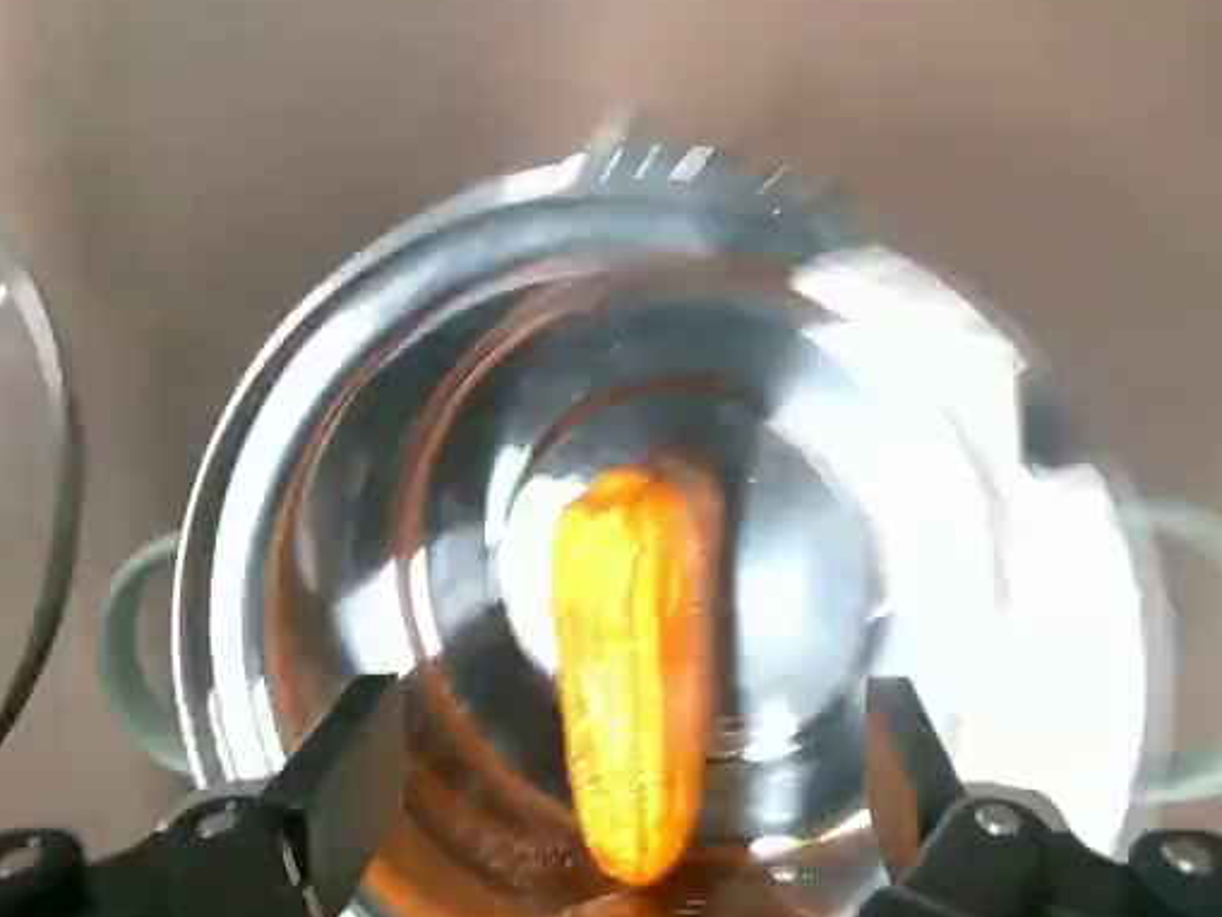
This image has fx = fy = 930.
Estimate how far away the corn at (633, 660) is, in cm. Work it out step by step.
True span ≈ 12.7 cm
Opposite edges: (633, 466), (633, 884)
Span in the image = 884 - 466 = 418 px
Distance = focal length × true span / span in the image = 930 × 12.7 / 418 = 28.3 cm
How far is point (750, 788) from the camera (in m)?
0.32
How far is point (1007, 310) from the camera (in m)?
0.33
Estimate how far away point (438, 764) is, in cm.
31.6
